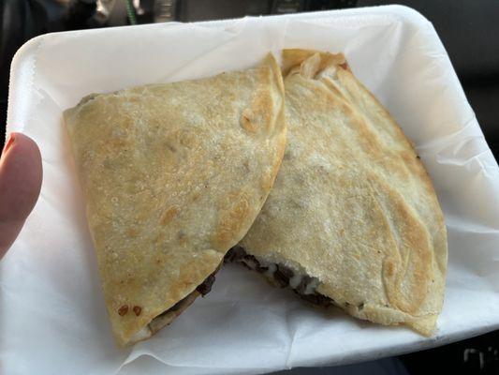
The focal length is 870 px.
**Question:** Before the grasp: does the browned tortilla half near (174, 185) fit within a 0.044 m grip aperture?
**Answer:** Nope

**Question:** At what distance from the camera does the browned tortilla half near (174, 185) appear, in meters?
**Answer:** 0.440 m.

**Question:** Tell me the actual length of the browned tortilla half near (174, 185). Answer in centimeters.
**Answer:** 16.0 cm, roughly.

